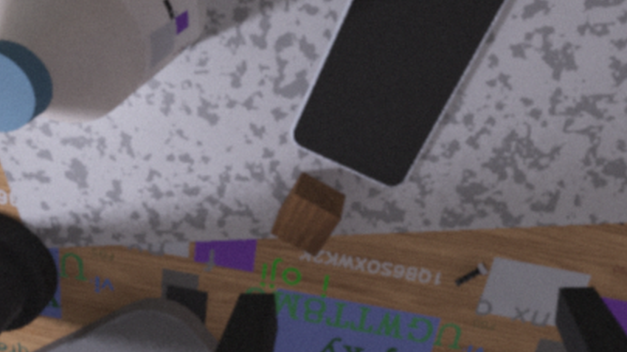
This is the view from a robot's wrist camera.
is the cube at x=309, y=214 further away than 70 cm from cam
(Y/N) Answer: N
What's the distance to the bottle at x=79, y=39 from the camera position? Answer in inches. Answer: around 10.3 in
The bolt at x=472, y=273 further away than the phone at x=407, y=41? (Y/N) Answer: Y
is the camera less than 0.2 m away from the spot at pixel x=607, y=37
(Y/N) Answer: N
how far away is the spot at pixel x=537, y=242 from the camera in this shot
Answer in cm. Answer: around 41.5 cm
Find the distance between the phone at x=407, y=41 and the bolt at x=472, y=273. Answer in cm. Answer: around 16.1 cm
